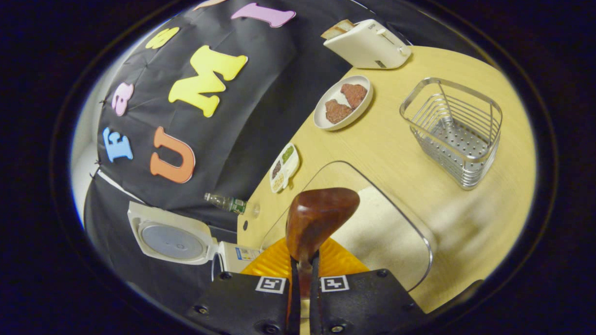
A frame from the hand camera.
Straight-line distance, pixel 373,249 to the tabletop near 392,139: 20.1 centimetres.
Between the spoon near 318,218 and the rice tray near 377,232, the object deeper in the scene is the rice tray.
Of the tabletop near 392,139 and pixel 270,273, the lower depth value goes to pixel 270,273.
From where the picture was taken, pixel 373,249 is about 17.5 centimetres away.
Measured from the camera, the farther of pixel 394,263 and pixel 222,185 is pixel 222,185.
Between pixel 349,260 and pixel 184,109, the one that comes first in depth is pixel 349,260.
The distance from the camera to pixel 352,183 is 26.9 centimetres.
